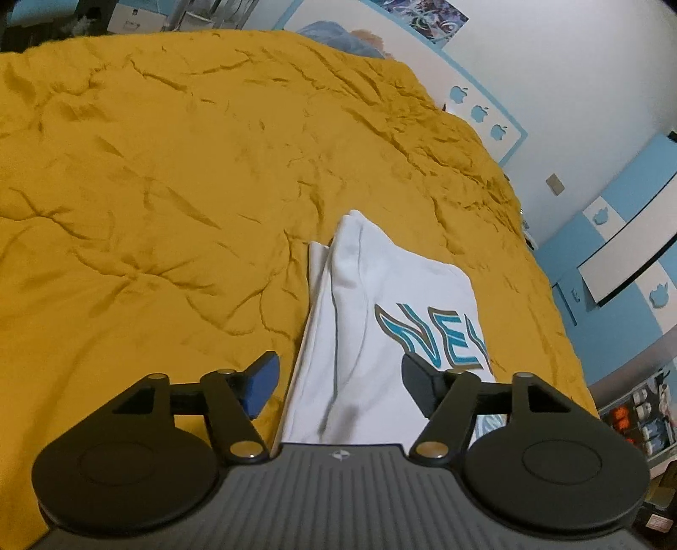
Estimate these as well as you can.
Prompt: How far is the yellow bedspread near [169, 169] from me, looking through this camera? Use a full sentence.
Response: Along the camera's viewing axis, the yellow bedspread near [169, 169] is 252 millimetres out.

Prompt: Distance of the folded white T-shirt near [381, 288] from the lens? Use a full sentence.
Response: The estimated depth of the folded white T-shirt near [381, 288] from the camera is 303 millimetres.

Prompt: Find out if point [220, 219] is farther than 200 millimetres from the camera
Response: Yes

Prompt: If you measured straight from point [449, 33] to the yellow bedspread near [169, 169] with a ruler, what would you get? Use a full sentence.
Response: As the crow flies, point [449, 33] to the yellow bedspread near [169, 169] is 1893 millimetres.

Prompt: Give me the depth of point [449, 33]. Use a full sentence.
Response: Point [449, 33] sits 1308 millimetres from the camera.

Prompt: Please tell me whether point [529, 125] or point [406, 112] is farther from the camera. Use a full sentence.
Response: Comparing point [529, 125] with point [406, 112], the object at greater depth is point [529, 125].

